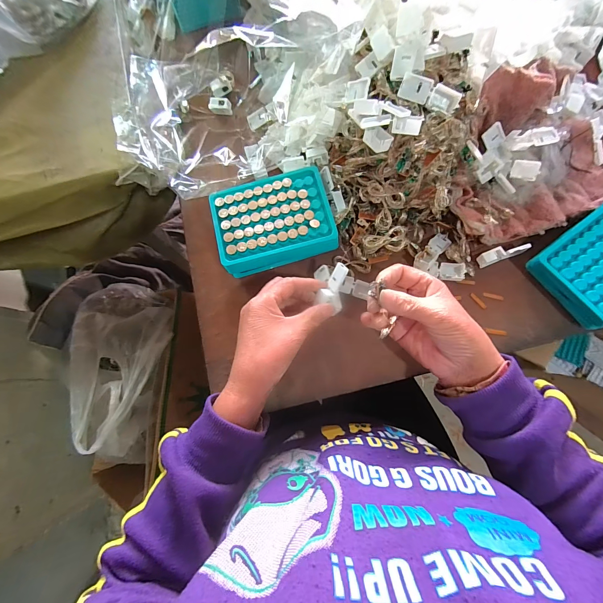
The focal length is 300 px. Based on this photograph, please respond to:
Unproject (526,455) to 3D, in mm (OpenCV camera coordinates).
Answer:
(187, 128, 246)

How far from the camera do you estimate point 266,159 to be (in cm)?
37.7

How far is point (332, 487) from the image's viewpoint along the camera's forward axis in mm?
211

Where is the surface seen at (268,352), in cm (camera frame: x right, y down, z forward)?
(-2.9, 4.4, 25.4)

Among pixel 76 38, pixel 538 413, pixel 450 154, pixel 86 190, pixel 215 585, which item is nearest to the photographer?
pixel 215 585

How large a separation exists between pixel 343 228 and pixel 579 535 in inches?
13.32

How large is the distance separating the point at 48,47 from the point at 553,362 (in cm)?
138.0

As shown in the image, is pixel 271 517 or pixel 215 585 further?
pixel 271 517

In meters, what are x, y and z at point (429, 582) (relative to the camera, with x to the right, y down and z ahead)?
(0.071, 0.155, 0.163)

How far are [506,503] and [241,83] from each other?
561 mm

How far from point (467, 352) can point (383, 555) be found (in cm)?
16.0

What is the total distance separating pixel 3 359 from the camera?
0.59 meters

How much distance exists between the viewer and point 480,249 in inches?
13.78

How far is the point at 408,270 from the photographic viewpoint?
27.6 centimetres

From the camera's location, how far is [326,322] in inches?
13.30

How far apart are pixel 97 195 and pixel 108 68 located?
0.587ft

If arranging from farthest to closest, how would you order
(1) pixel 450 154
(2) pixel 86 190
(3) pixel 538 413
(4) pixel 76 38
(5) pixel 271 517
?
(4) pixel 76 38, (2) pixel 86 190, (1) pixel 450 154, (3) pixel 538 413, (5) pixel 271 517

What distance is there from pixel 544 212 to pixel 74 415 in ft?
2.16

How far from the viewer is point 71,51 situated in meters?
0.40

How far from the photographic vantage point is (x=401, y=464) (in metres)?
0.25

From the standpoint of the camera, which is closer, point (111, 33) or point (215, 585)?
point (215, 585)

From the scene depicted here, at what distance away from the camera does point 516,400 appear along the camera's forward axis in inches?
9.71

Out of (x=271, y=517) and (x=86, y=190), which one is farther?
(x=86, y=190)
